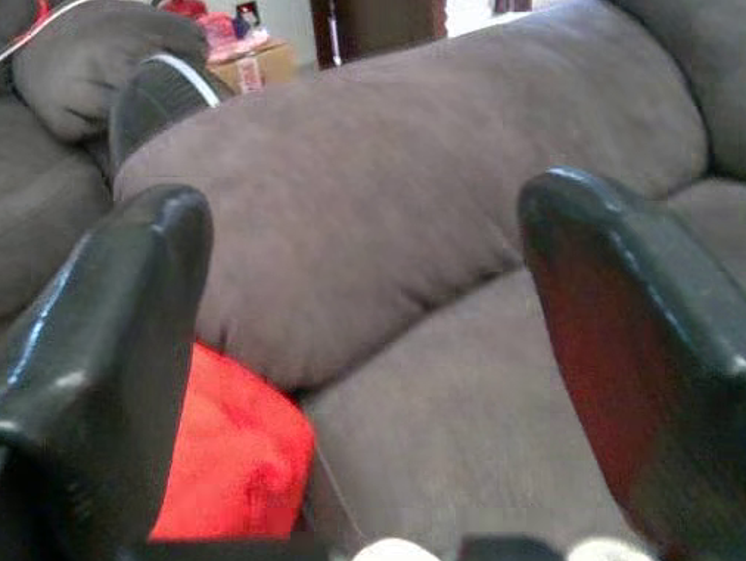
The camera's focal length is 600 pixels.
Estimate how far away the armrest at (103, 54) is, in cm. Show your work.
Real span ≈ 26.6 cm
Opposite edges: (30, 104), (167, 12)
Apparent span = √((167 − 30)² + (104 − 12)²) = 165 px
Distance = focal length × real span / apparent span = 600 × 26.6 / 165 = 96.7 cm
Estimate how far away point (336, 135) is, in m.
0.478
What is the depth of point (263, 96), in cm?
52.8
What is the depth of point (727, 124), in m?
0.565
